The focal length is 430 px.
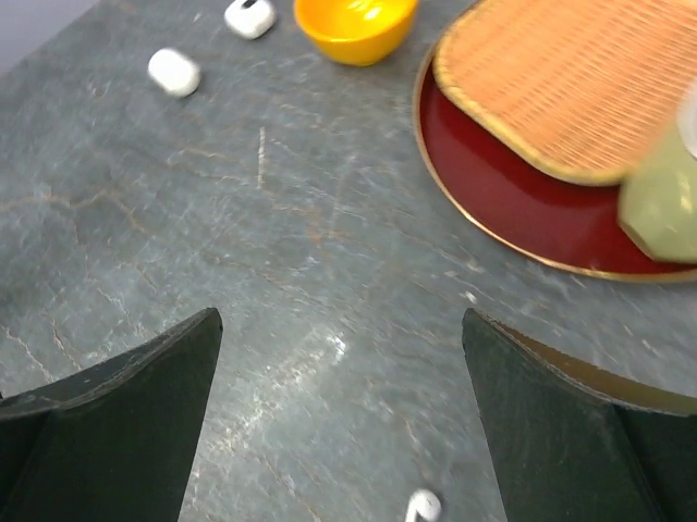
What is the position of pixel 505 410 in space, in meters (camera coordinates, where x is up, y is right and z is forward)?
(-0.039, 0.042, 0.112)

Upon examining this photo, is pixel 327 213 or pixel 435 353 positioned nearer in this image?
pixel 435 353

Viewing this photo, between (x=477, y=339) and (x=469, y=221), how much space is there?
0.714ft

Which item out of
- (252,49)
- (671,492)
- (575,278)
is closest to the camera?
(671,492)

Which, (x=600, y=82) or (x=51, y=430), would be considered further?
(x=600, y=82)

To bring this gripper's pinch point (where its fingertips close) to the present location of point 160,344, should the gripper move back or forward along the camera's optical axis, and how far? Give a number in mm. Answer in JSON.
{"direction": "back", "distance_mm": 38}

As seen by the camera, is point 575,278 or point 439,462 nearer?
point 439,462

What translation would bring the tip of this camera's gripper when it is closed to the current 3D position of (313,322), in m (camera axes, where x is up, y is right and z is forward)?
(-0.027, -0.024, 0.186)

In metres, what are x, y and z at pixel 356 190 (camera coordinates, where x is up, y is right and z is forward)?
(0.062, 0.009, 0.369)

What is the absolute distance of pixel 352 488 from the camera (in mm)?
287

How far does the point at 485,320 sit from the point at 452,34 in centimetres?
32.2

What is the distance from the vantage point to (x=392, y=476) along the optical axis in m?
0.285

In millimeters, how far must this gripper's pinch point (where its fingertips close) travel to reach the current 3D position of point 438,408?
179

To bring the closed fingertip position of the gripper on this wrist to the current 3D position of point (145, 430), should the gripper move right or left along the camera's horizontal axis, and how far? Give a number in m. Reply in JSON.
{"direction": "left", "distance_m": 0.043}

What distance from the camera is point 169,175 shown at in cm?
42.0

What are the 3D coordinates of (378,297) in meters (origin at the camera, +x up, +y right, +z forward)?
(-0.028, 0.025, 0.331)

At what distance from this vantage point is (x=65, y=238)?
1.375 ft

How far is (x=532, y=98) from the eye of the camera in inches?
13.65

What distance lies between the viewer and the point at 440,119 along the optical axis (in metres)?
0.364

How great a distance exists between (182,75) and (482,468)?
0.446m

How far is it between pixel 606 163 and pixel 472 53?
146mm

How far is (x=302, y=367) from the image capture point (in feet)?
1.063

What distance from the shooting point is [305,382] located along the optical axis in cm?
32.0

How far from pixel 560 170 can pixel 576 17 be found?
16.1 cm

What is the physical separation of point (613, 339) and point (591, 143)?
0.147m

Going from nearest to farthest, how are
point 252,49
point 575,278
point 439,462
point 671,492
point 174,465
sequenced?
point 671,492 < point 174,465 < point 439,462 < point 575,278 < point 252,49

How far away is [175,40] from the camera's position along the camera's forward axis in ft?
1.611
